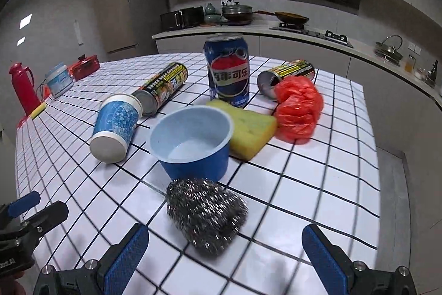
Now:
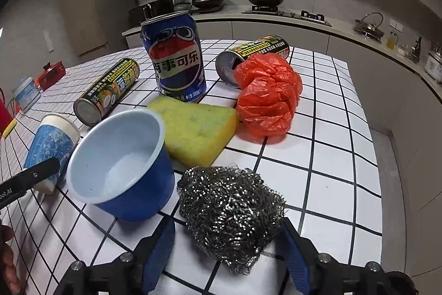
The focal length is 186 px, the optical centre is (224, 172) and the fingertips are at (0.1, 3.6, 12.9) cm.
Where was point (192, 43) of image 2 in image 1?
[245, 61]
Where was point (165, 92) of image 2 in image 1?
[219, 97]
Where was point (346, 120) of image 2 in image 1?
[356, 133]
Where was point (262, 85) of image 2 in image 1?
[296, 100]
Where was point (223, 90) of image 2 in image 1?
[261, 101]
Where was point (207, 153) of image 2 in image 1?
[255, 145]
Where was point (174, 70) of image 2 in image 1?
[229, 80]
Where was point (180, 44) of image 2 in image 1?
[237, 61]
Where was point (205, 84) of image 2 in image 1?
[248, 95]
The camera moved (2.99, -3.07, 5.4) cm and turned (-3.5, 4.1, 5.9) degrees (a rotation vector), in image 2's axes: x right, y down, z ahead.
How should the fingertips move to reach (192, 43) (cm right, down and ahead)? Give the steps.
Match in image 1: (245, 61)
Lens distortion: too large to triangulate
Depth by eye ≈ 15.7 cm
Right of the camera ≈ -3.3 cm
Down from the camera ≈ -13.4 cm
Offset = (right, down, depth) - fingertips = (-3.3, -13.4, 15.7) - (0.1, 3.6, 12.9) = (-3.4, -17.0, 2.8) cm
Is that point where the fingertips would close? no
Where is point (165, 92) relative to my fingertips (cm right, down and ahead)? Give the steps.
Match in image 1: (219, 97)
Lens distortion: too large to triangulate
Depth by eye ≈ 19.3 cm
Right of the camera ≈ -6.8 cm
Down from the camera ≈ -9.3 cm
Offset = (right, down, depth) - fingertips = (-6.8, -9.3, 19.3) - (0.1, 3.6, 12.9) = (-6.9, -12.9, 6.4) cm
Is that point where the fingertips would close? no
